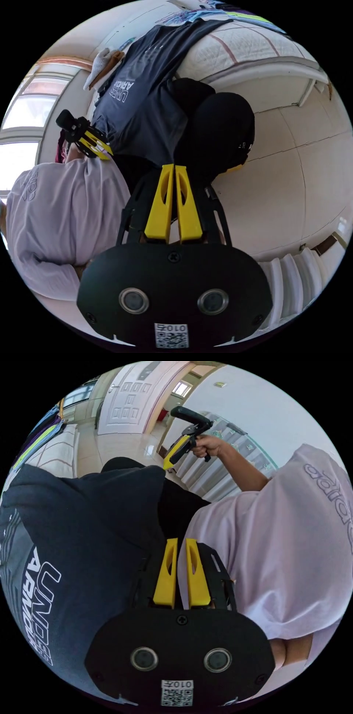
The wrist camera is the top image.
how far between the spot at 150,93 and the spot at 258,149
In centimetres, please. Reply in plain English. As the crow flies, the spot at 150,93 to the spot at 258,149 is 65.5 centimetres.
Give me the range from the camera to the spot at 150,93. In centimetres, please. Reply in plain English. Looking through the camera, the spot at 150,93 is about 21.3 centimetres away.
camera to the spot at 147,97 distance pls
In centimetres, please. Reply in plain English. Along the camera's viewing axis, the spot at 147,97 is 22.1 centimetres out.
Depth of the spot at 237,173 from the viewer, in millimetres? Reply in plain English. The spot at 237,173 lies at roughly 590 millimetres from the camera.
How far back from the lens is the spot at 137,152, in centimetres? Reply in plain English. From the viewpoint of this photo, the spot at 137,152 is 28.3 centimetres away.
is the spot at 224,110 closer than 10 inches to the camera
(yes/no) Yes.
